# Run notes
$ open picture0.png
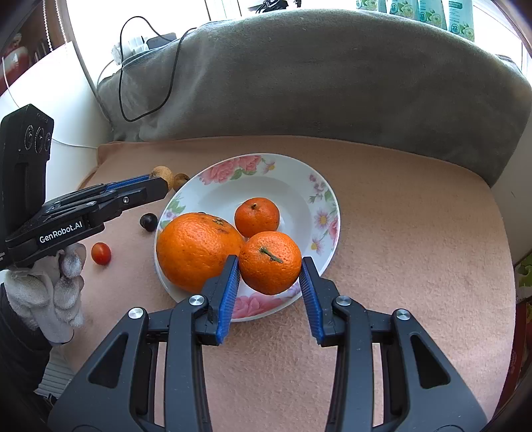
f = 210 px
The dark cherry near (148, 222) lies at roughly 227 mm from the camera.
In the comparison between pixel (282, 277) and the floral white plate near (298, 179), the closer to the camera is pixel (282, 277).
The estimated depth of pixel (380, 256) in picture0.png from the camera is 161 mm.
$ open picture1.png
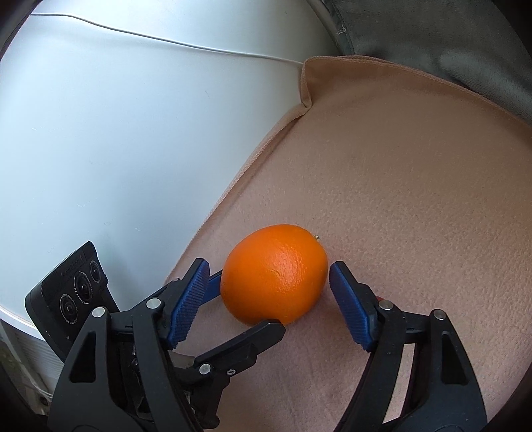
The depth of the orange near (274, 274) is 107 mm.
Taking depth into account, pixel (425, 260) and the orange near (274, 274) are 95 mm apart.
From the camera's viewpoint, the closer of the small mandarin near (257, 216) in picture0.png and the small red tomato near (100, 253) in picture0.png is the small mandarin.
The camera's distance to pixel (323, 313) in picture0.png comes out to 70 mm.
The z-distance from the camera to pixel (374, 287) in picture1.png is 111 mm.
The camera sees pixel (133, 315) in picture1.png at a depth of 60 mm.
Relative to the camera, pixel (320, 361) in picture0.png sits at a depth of 117 mm.
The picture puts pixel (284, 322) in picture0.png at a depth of 143 mm.
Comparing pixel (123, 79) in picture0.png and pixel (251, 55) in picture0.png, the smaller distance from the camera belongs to pixel (251, 55) in picture0.png.
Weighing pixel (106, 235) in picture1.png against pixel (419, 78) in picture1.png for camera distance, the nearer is pixel (419, 78) in picture1.png.
